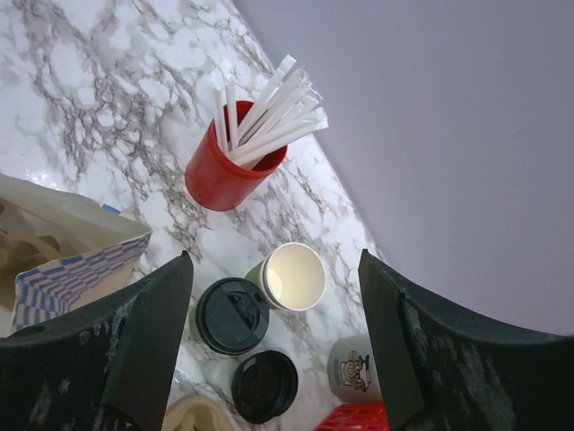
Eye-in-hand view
- Along the gripper's forward direction, how far do the fingertips have left to the black lid located at <231, 316>?
1. 16 centimeters 2. 6 centimeters 3. 25 centimeters 4. 10 centimeters
- 4
- Distance of the cup located at <218, 183> from the gripper fingertips?
1. 18 centimeters 2. 35 centimeters
- 2
